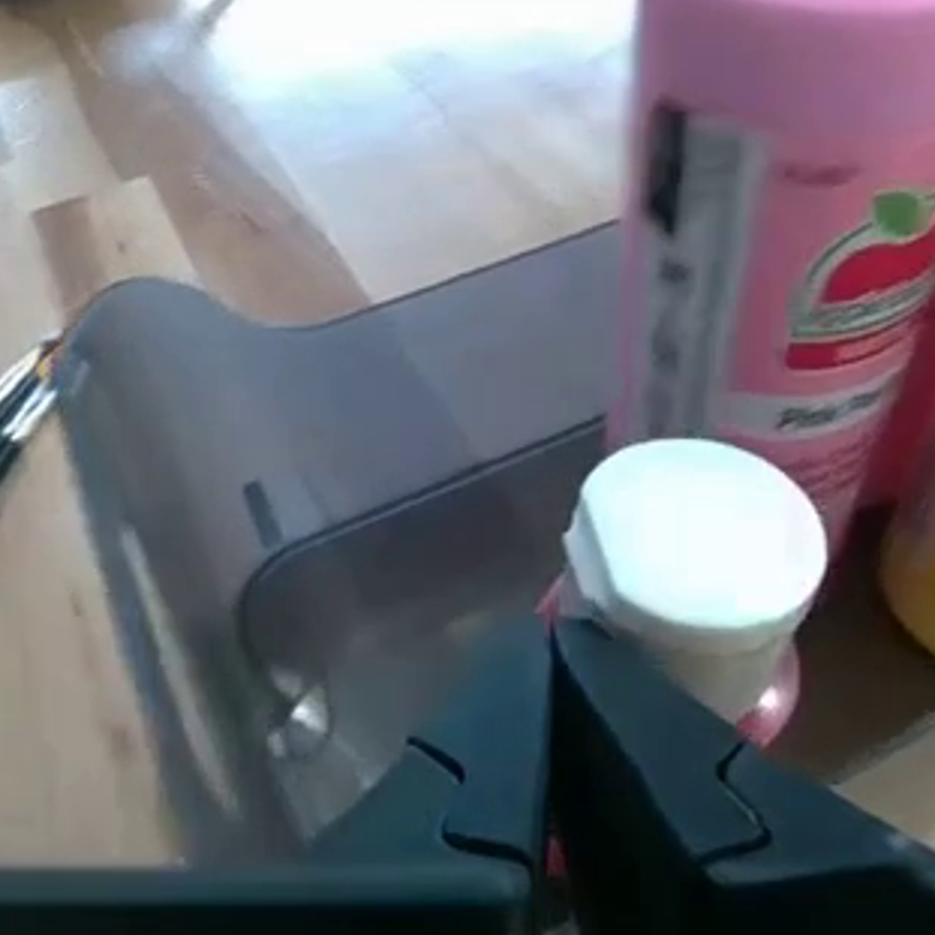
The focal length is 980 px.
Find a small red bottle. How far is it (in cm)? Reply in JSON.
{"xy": [695, 560], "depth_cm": 10.2}
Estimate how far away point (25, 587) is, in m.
0.237
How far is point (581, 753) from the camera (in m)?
0.084
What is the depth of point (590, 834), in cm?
8.2
